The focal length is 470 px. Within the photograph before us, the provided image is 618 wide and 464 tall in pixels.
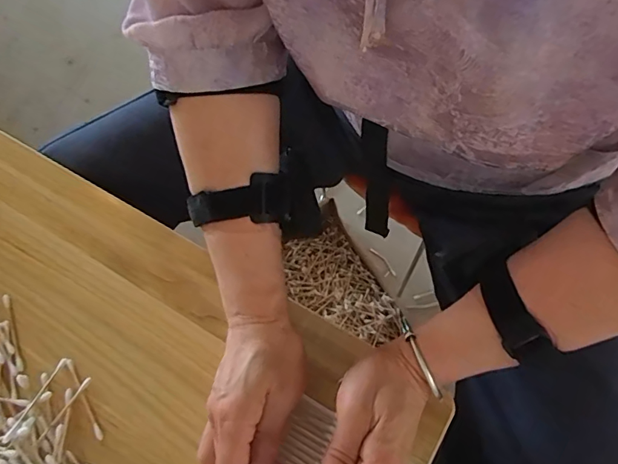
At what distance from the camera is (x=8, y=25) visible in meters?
1.117

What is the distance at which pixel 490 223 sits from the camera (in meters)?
0.402

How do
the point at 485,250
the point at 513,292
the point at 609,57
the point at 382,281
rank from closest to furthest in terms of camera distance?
the point at 609,57
the point at 513,292
the point at 485,250
the point at 382,281

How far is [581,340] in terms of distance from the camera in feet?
0.949

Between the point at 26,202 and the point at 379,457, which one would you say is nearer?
the point at 379,457

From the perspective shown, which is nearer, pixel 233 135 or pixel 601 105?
pixel 601 105

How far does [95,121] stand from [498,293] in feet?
1.372

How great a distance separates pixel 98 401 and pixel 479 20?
38.3cm

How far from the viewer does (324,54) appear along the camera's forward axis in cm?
29.9

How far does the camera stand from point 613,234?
0.897 ft

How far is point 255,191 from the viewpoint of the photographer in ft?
1.083

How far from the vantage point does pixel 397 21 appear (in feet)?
0.793

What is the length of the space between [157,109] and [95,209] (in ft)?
0.405

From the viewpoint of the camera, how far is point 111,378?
39.2 cm

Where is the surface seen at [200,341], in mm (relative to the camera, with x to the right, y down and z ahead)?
(-94, 94, 407)

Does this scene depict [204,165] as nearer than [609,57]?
No

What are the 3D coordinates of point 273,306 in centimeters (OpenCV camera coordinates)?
(-2.6, 5.3, 33.8)

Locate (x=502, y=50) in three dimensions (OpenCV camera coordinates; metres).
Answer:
(0.081, -0.077, 0.201)

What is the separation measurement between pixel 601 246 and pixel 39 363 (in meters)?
0.426

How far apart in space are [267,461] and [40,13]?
1.242 m

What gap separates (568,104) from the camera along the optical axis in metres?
0.225

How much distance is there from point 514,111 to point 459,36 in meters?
0.048

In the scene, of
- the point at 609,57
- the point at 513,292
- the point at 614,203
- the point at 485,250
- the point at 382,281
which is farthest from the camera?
the point at 382,281
